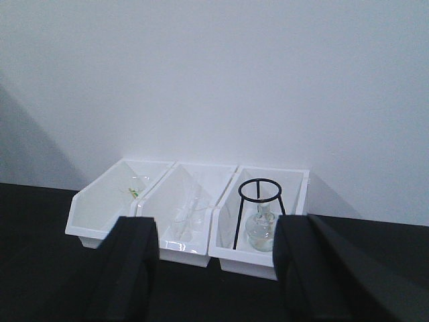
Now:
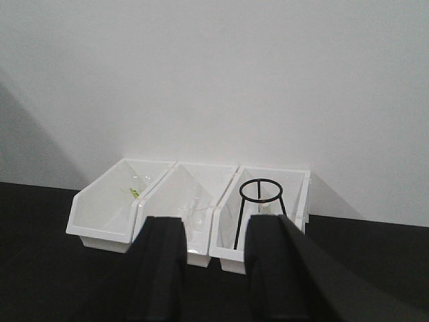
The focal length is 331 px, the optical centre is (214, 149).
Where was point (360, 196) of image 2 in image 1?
[359, 195]
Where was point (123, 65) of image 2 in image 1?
[121, 65]
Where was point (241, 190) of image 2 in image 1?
[240, 190]
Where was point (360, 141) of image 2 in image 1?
[360, 141]
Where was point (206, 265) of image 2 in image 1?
[205, 266]
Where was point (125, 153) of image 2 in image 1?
[124, 153]
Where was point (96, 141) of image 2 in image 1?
[95, 142]
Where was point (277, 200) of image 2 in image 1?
[276, 199]
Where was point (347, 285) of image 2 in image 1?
on the gripper
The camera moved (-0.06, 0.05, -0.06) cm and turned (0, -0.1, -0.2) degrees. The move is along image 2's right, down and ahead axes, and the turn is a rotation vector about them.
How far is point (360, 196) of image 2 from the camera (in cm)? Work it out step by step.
Same point in image 1: (359, 195)
Lens distortion: small
With the camera's turn undone = (359, 195) rotated by (0, 0.1, 0.2) degrees = (360, 196)
Parallax in x = 360 − 360 = 0 px, too small to triangulate
Depth by eye ≈ 70.1 cm
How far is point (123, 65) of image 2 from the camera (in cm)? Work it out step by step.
Same point in image 1: (121, 65)
Lens distortion: small
With the camera's turn undone = (121, 65) rotated by (0, 0.1, 0.2) degrees = (122, 65)
Parallax in x = 122 − 123 = -1 px, too small to triangulate
Depth by eye ≈ 75.1 cm
